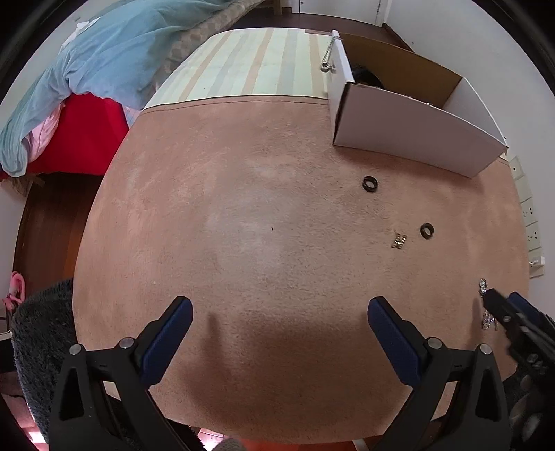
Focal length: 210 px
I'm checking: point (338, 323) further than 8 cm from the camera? yep
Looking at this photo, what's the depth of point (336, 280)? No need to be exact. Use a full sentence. The z-distance from the camera to point (336, 280) is 14 cm.
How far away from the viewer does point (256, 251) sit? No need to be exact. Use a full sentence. Judging by eye, point (256, 251) is 15 cm from the camera.
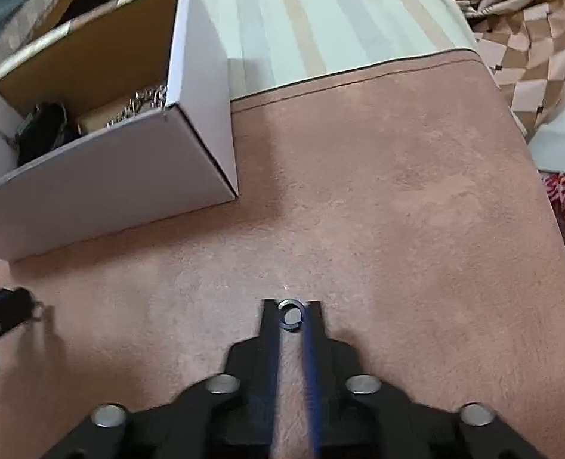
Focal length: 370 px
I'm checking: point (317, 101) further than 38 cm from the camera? nope
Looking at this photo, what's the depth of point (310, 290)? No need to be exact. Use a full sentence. The z-distance from the camera to point (310, 290) is 15 cm.
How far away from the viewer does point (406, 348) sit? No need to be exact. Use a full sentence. Judging by eye, point (406, 348) is 14 cm from the camera.
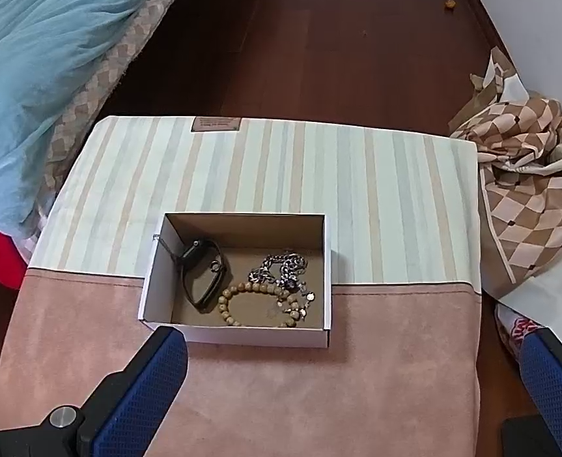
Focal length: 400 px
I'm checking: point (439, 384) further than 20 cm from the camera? yep
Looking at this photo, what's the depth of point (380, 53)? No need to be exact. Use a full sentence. The z-distance from the camera to point (380, 53) is 134 cm.
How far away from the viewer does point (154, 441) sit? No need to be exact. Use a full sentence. Judging by eye, point (154, 441) is 36 cm from the camera.
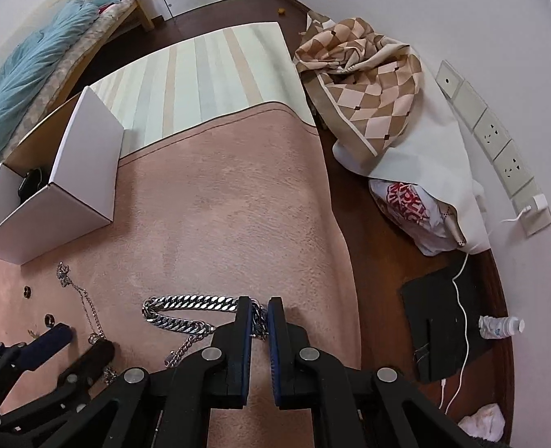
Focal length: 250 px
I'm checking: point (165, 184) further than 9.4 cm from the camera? yep
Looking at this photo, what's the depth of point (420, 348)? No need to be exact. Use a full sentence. The z-distance from the camera to point (420, 348) is 46 cm.
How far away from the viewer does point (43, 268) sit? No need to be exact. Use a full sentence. Judging by eye, point (43, 268) is 17 cm from the camera.
